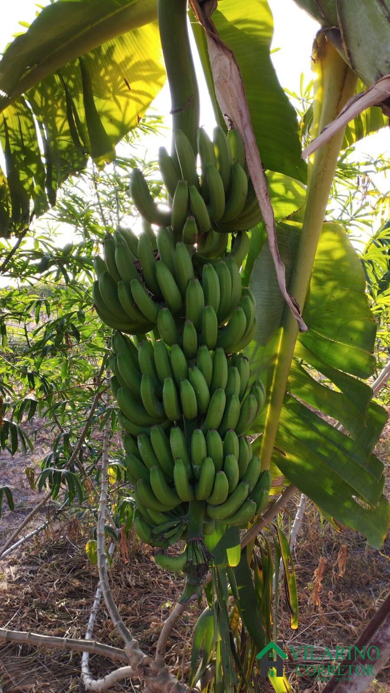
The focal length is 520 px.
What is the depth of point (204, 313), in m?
1.066
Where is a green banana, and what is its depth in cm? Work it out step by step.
Position in the image: (204, 158)
Opposite edges: (202, 128), (206, 201)
Size in pixels = sqrt((206 - 202)^2 + (201 - 128)^2) = 73 px
Real size: about 15.0 cm
Depth = focal length * real size / size in pixels = 520 * 15.0 / 73 = 106.8 cm
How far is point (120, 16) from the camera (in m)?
1.402
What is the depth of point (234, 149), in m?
1.111
